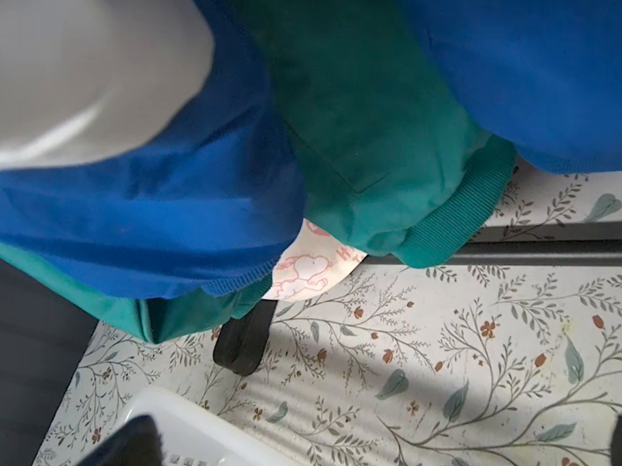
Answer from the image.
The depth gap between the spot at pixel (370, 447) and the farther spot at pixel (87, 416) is 29.8 centimeters.
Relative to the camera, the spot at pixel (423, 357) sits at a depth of 40.3 centimeters.
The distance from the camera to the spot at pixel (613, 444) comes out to 9.2 centimeters.
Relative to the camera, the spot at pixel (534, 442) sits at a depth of 32.0 centimeters.
